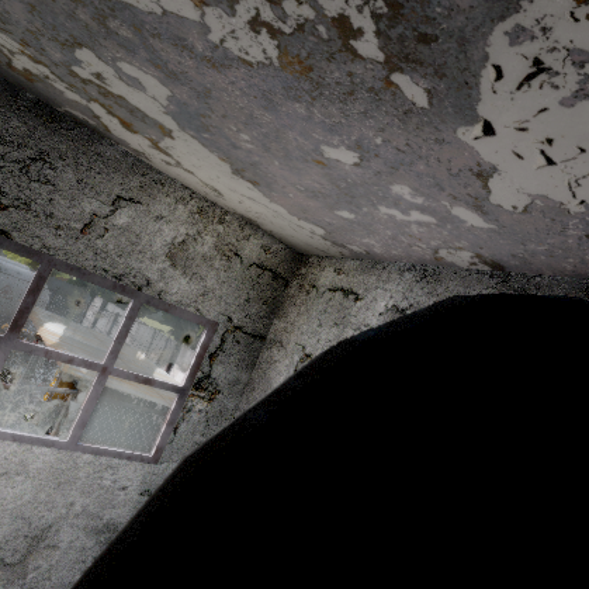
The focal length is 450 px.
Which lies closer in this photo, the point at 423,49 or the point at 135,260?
the point at 423,49

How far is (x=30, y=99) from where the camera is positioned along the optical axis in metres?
5.99

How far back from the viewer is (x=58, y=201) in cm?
631

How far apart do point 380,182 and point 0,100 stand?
4.92 m

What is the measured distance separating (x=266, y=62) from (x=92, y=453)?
20.4 ft

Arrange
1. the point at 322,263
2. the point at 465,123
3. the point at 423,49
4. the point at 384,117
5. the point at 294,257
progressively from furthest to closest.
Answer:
1. the point at 294,257
2. the point at 322,263
3. the point at 384,117
4. the point at 465,123
5. the point at 423,49

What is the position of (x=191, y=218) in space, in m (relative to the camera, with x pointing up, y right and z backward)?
(1.22, -1.62, -7.36)

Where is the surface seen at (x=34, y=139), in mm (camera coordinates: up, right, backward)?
(2013, -3351, -6078)

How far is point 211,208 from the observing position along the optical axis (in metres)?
7.52

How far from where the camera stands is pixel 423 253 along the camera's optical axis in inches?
226

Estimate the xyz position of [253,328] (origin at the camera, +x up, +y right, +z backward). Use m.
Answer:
(-0.61, -0.71, -8.24)

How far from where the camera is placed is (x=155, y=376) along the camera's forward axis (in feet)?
46.1

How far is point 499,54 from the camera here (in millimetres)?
2237

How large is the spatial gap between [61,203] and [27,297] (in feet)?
4.40

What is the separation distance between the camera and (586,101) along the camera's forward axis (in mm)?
2286

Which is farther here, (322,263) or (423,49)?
(322,263)

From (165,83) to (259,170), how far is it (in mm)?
1452

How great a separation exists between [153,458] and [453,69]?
7.17m

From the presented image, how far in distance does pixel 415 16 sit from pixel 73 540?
7.96 m

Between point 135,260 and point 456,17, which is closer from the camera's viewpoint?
point 456,17

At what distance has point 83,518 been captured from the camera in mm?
7019

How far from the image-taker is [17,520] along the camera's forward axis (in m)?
6.54

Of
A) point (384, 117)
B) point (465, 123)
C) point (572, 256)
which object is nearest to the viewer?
point (465, 123)
